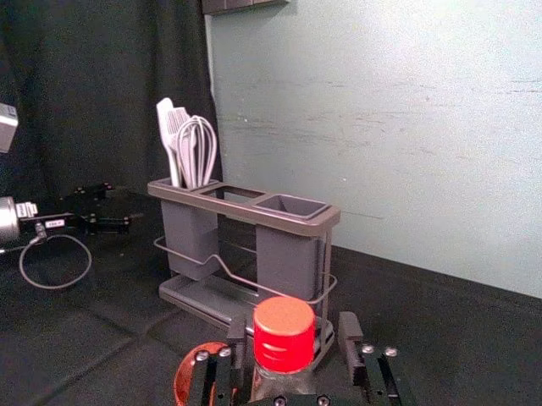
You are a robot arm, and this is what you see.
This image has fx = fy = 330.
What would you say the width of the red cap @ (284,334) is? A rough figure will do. Somewhere near 3 cm.
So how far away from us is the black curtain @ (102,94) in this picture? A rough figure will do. About 85 cm.
